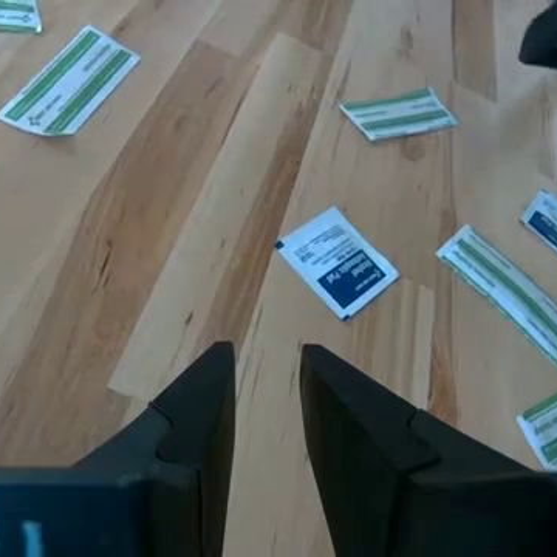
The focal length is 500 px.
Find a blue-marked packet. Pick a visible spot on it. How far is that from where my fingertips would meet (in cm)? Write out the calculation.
Where the fingertips would meet: pixel (277, 370), depth ≈ 11.0 cm
Blue-marked packet: pixel (345, 271), depth ≈ 25.0 cm
Forward = object depth - fingertip depth = 25.0 - 11.0 = 14.0 cm
Right of the fingertips ≈ 4.7 cm
Down from the fingertips ≈ -2.5 cm
Total distance = sqrt(forward^2 + right^2 + down^2) = sqrt(14.0^2 + 4.7^2 + (-2.5)^2) = 15.0 cm
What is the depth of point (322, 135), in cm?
30.1
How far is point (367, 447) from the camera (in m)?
0.07
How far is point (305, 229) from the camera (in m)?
0.26
